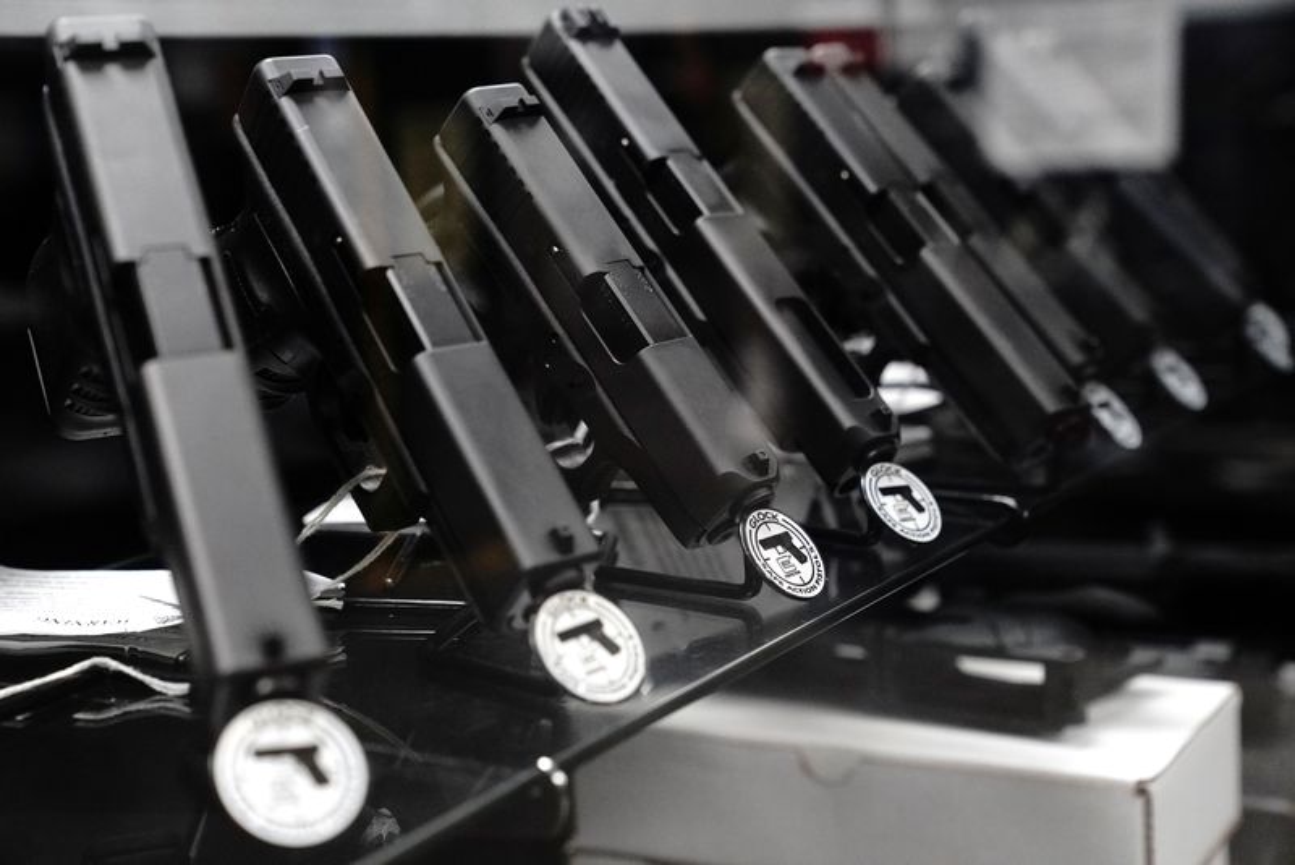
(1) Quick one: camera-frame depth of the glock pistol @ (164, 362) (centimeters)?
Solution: 53.7 centimeters
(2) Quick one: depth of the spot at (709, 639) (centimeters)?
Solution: 65.9 centimeters
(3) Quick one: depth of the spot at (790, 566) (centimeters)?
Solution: 66.0 centimeters
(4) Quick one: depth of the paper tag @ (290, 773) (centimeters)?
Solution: 51.0 centimeters
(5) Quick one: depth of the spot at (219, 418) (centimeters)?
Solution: 53.3 centimeters
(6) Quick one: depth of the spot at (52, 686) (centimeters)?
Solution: 63.5 centimeters
